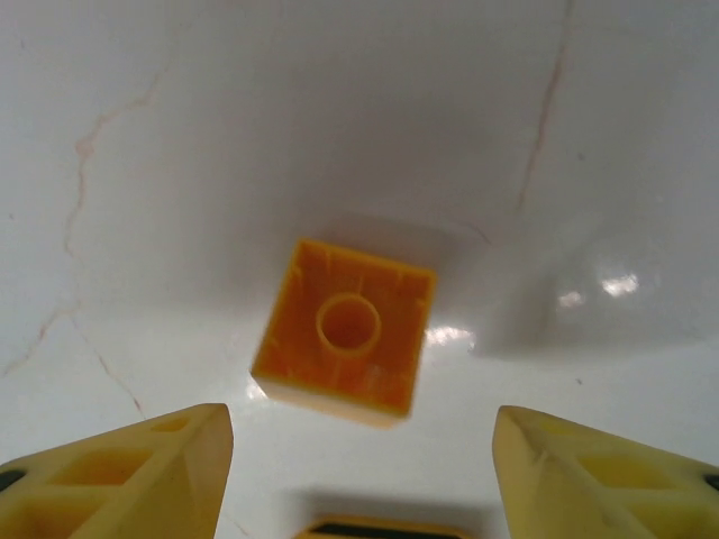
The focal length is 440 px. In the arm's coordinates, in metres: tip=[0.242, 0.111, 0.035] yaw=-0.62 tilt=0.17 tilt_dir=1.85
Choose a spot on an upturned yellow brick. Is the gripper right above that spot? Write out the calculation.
Upturned yellow brick: pixel (343, 331)
Spot straight below the gripper: (375, 366)
Error right in the picture ≈ -0.005 m
Error up in the picture ≈ 0.020 m
Picture right, in the arm's axes = (cos(yaw), sin(yaw)) = (cos(-0.62), sin(-0.62)) = (0.814, -0.581)
Picture up, in the arm's axes = (-sin(yaw), cos(yaw)) = (0.581, 0.814)
Move = error right × picture right + error up × picture up = -0.005 × (0.814, -0.581) + 0.020 × (0.581, 0.814) = (0.008, 0.019) m
New position = tip + move = (0.242, 0.111) + (0.008, 0.019) = (0.250, 0.130) m
Length of the move = √(0.008² + 0.019²) = 0.021 m
Lined up (within 0.02 m)? 0.021 ≥ 0.02, so no
